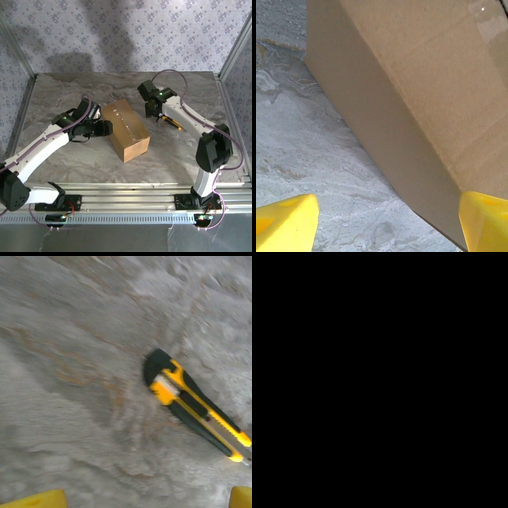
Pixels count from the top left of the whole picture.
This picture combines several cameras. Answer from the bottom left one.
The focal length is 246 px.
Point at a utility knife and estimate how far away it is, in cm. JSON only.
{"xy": [199, 409], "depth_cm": 24.3}
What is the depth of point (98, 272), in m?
0.24
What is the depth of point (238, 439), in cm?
25.7
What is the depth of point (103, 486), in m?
0.24
